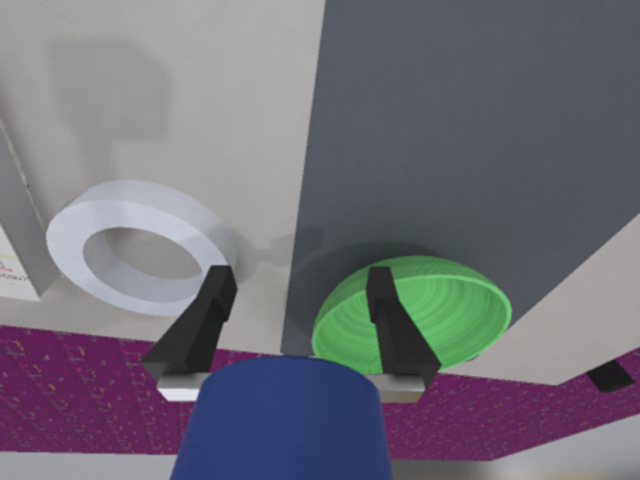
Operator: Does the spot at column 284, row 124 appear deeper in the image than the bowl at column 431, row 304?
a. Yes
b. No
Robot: b
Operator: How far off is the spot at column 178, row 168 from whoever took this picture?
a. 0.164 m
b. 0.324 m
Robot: a
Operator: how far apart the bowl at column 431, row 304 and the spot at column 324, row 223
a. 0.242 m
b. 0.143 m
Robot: b
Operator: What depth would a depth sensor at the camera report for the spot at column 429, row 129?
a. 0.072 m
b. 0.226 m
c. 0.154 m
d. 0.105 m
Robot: c
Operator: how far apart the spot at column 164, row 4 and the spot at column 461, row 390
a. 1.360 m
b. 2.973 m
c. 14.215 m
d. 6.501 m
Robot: b
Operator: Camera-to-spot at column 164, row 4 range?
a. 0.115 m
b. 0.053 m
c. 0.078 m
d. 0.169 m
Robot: a
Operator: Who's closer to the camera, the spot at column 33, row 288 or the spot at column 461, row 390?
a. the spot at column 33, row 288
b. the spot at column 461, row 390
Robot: a
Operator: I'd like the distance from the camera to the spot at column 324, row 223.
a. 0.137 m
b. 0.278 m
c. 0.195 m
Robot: c
